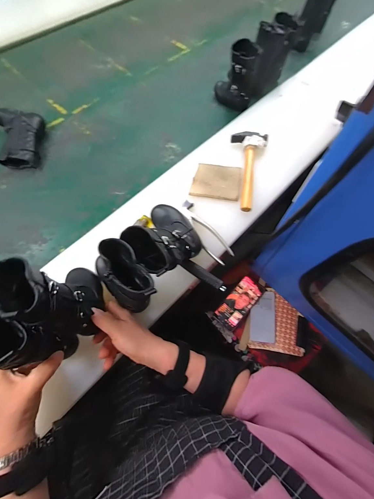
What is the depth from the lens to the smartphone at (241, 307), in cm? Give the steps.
Edges: (255, 283), (221, 324)
Actual size across the line of sight ~ 16.3 cm
Apparent size = sqrt((255 - 221)**2 + (324 - 283)**2) = 53 px
Focal length ~ 220 px
Distance = focal length * actual size / apparent size = 220 * 16.3 / 53 = 67.7 cm
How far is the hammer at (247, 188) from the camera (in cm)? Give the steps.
Edges: (257, 132), (241, 210)
Actual size across the line of sight ~ 19.5 cm
Apparent size = sqrt((257 - 241)**2 + (210 - 132)**2) = 80 px
Distance = focal length * actual size / apparent size = 220 * 19.5 / 80 = 53.6 cm
